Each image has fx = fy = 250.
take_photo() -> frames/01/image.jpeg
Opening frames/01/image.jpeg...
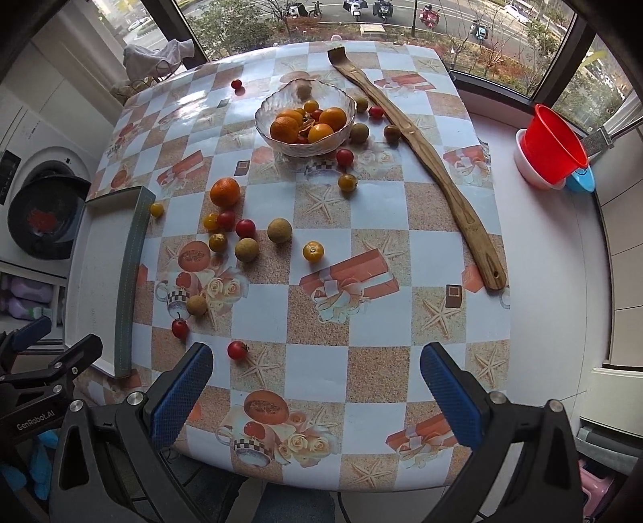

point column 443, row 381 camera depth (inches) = 3.2
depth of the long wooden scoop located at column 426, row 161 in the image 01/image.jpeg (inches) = 10.1
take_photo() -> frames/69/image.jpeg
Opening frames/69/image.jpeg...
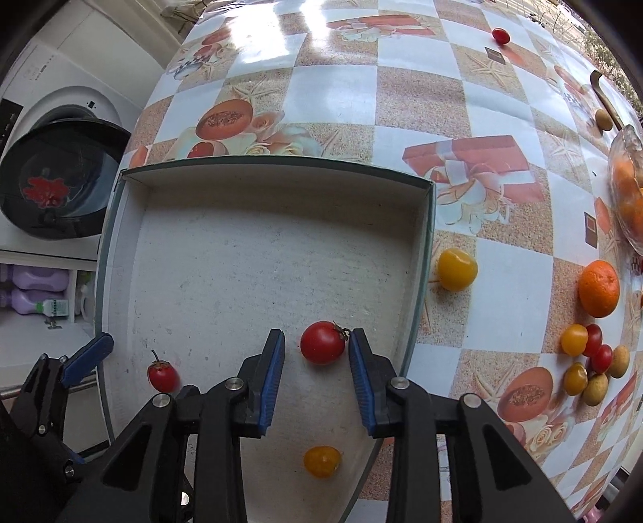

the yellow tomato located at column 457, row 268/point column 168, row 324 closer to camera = yellow tomato located at column 457, row 268
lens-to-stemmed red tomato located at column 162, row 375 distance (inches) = 5.2
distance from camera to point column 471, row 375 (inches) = 4.5
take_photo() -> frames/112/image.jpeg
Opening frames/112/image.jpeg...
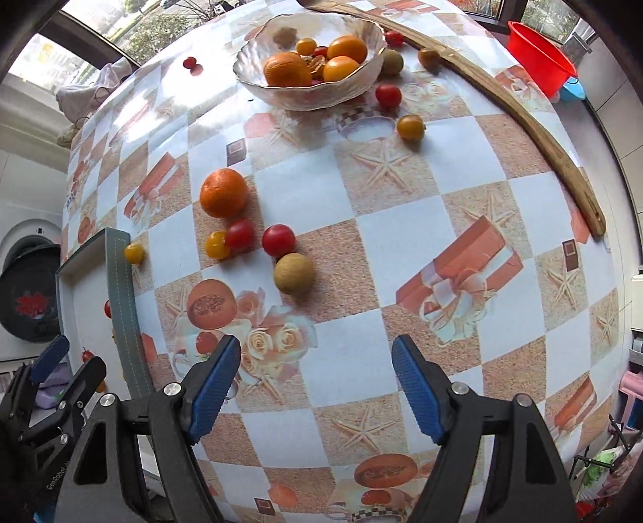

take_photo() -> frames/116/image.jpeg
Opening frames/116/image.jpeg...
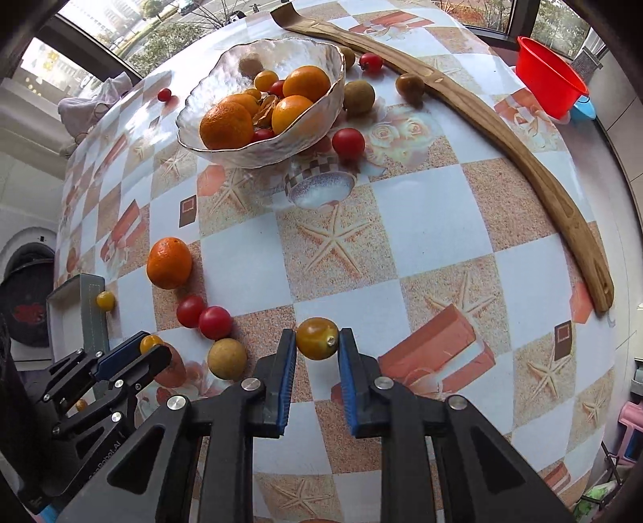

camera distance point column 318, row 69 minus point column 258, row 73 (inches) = -1.3
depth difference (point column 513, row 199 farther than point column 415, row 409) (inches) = 2.4
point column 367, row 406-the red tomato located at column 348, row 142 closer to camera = point column 367, row 406
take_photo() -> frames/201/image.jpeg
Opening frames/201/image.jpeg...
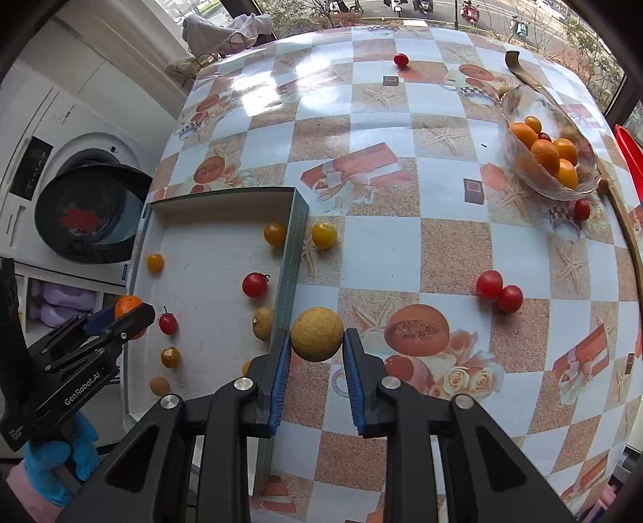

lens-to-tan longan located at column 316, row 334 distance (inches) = 4.4
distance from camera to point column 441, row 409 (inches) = 2.5
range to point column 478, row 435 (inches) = 1.9
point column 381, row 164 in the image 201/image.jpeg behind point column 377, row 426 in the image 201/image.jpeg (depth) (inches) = 5.9
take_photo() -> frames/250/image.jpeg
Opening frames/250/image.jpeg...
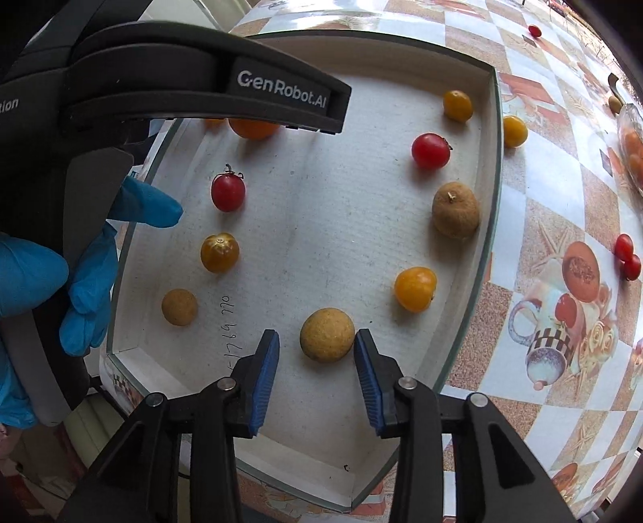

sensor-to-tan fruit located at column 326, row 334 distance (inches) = 4.5
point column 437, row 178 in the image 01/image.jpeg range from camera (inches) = 10.0
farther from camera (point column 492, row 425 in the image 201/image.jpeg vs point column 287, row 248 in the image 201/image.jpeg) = point column 287, row 248 in the image 201/image.jpeg
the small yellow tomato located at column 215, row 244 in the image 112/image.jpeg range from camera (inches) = 6.7
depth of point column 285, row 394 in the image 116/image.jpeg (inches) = 2.9
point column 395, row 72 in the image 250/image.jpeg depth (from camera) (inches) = 5.1
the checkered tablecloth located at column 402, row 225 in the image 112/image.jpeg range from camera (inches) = 6.3
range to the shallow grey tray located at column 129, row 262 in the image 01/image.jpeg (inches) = 10.9
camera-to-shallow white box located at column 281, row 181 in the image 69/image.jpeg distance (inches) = 5.0
